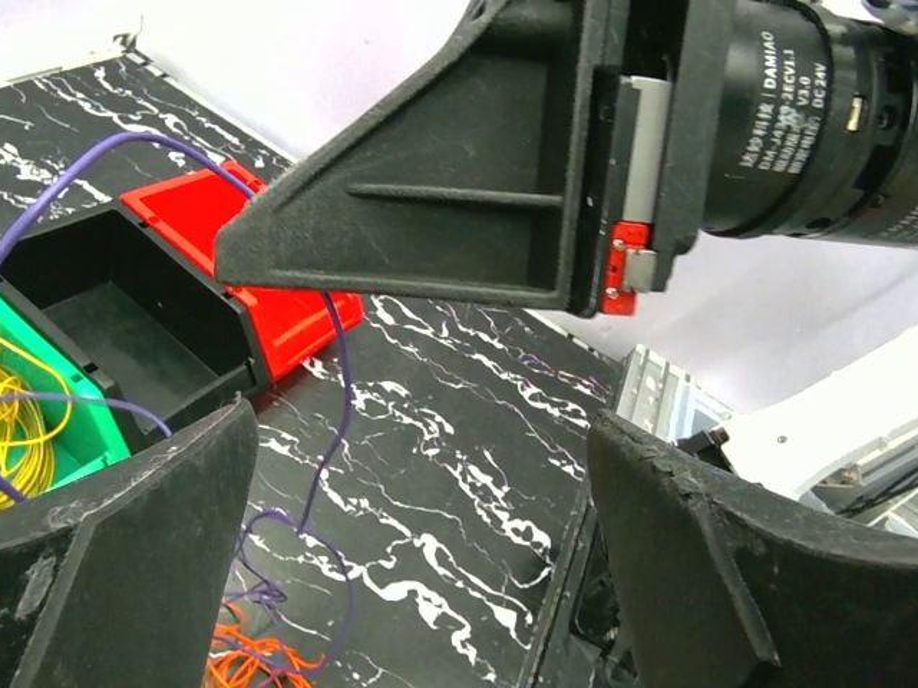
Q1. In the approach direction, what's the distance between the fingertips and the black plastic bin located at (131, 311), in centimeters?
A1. roughly 26.5 centimeters

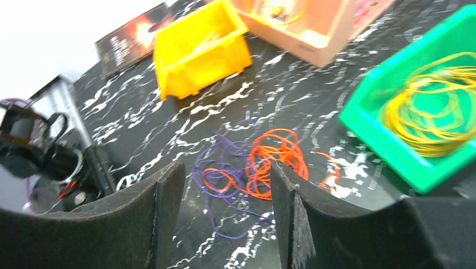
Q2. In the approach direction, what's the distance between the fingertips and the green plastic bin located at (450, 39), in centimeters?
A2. roughly 18.2 centimeters

